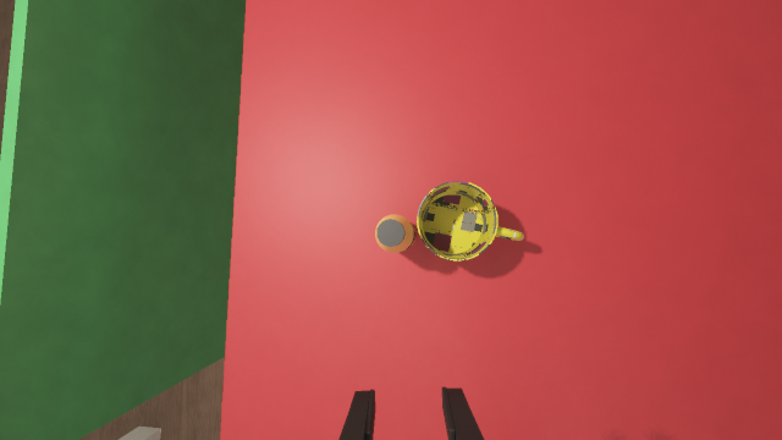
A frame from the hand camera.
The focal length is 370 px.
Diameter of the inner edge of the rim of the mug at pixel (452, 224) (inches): 4
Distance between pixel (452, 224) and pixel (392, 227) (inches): 6
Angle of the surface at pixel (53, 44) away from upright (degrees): 0
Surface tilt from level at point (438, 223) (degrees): 0
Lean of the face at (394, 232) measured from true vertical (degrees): 90
